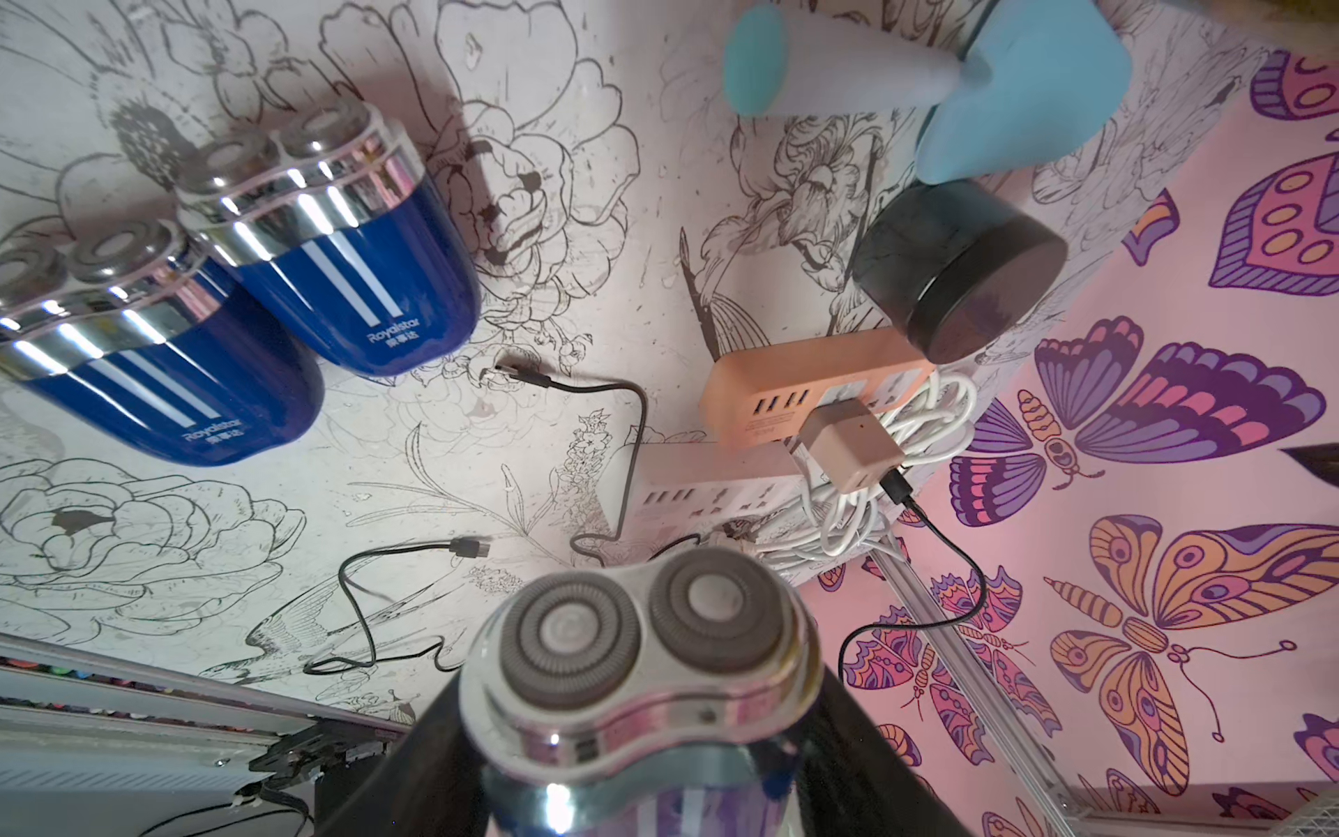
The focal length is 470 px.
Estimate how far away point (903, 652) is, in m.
0.78
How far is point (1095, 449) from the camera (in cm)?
46.9
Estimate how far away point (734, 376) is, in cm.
26.0
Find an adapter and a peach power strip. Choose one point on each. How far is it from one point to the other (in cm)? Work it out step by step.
Adapter: at (852, 441), depth: about 27.4 cm
Peach power strip: at (811, 378), depth: about 26.9 cm
Offset in the image plane: about 4.3 cm
Depth offset = 27.4 - 26.9 = 0.5 cm
Distance = sqrt(offset in the image plane^2 + depth offset^2) = sqrt(4.3^2 + 0.5^2) = 4.3 cm
